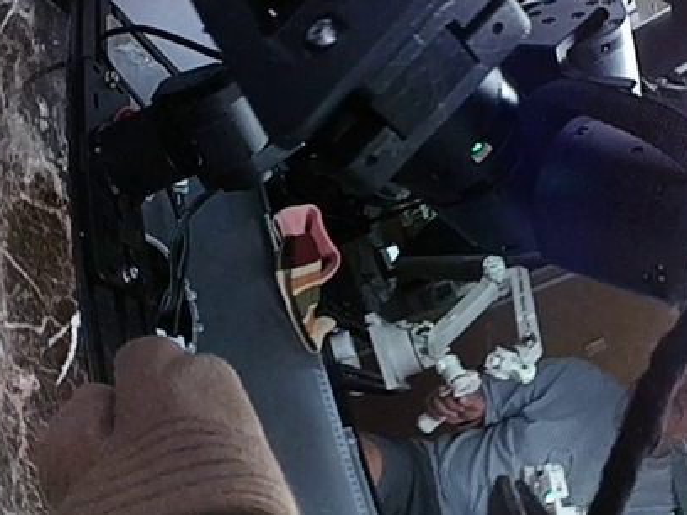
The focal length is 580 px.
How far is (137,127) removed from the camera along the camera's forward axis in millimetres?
391

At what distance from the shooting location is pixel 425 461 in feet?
3.599

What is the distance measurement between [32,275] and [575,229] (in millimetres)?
287

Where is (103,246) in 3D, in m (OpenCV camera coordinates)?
(-0.164, -0.005, 0.374)

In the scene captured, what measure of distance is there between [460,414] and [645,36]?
2.669 feet

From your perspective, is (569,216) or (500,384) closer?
(569,216)

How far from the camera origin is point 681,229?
15.0 cm

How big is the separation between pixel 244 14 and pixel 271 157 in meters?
0.269

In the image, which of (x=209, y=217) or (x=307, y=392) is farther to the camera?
(x=307, y=392)

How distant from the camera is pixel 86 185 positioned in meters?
0.378

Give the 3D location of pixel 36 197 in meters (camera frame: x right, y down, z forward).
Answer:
(-0.195, -0.034, 0.330)

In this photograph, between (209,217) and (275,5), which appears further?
(209,217)

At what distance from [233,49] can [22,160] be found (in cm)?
27.2

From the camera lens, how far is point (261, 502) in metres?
0.077

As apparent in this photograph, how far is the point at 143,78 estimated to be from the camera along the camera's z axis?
0.532 m

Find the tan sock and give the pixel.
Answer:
(165, 473)

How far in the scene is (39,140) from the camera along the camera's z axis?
0.348 meters

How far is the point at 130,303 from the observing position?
1.319 feet
